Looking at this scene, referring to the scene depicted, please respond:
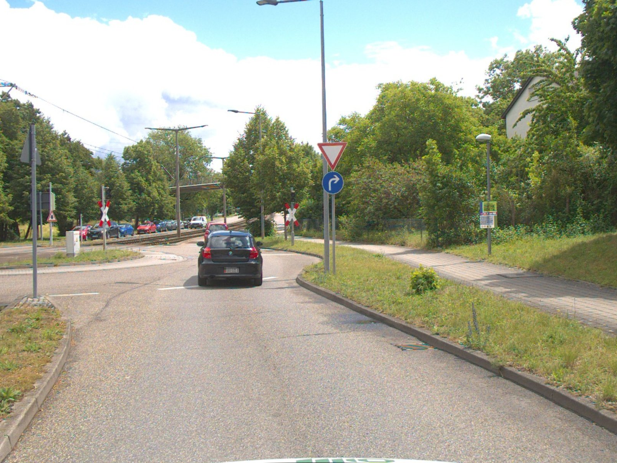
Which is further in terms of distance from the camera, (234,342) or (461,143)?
(461,143)

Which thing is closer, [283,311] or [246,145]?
[283,311]

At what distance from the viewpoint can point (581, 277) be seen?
14173mm

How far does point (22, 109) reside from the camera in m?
76.6

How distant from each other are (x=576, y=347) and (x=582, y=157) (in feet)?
70.9

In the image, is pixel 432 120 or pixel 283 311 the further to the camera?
pixel 432 120

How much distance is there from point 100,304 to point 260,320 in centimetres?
423

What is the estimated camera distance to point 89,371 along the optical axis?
6.84 meters

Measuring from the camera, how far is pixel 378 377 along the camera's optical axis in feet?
21.3

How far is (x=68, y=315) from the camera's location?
10637 millimetres

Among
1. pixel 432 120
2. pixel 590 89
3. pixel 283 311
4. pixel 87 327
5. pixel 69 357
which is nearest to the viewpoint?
pixel 69 357

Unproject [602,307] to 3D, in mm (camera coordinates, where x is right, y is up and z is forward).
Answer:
(4772, -1175, 10082)

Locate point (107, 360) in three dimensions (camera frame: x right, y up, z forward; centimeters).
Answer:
(-239, -146, 740)

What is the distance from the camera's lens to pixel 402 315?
10170mm

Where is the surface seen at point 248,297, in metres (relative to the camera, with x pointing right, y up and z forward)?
(-1.38, -1.43, 14.22)

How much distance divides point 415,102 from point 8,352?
37.6m

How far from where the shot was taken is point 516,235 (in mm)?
24648

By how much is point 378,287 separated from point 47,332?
7516 millimetres

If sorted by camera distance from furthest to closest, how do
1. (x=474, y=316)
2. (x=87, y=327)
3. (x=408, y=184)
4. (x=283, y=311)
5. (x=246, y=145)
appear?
(x=246, y=145) > (x=408, y=184) > (x=283, y=311) > (x=87, y=327) > (x=474, y=316)

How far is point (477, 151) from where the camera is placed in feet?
134

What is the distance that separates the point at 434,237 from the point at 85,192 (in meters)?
50.6

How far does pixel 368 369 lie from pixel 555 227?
66.8 feet

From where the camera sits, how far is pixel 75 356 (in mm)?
7603
